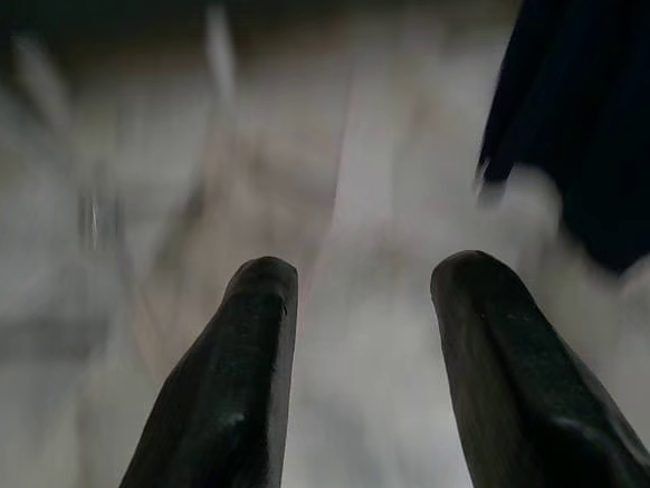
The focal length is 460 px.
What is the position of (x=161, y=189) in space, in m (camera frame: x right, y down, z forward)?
(-0.329, -0.111, 0.917)

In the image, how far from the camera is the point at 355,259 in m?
0.810

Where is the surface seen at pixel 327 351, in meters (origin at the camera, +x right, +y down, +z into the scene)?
(0.005, 0.174, 0.734)

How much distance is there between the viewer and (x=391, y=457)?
2.118 ft

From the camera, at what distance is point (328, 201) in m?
0.876

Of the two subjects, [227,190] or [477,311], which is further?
[227,190]

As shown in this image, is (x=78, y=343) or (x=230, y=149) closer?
(x=78, y=343)

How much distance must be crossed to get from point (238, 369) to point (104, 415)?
0.831m

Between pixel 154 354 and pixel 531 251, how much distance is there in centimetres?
68.1

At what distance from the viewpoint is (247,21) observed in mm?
824

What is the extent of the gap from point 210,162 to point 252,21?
28.5 centimetres

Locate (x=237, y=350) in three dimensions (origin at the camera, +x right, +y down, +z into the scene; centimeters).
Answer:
(-1.2, 1.5, 6.3)

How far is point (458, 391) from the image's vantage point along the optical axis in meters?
0.083

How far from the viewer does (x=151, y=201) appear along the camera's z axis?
90.3cm

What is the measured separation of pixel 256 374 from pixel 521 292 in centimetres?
4.7

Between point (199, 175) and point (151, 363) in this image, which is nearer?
point (151, 363)

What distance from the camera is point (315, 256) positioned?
81.8cm

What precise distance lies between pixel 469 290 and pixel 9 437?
3.123ft

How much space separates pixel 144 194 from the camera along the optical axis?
91.4cm

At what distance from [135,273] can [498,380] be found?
0.852 m

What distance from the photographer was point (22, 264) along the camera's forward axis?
861 millimetres
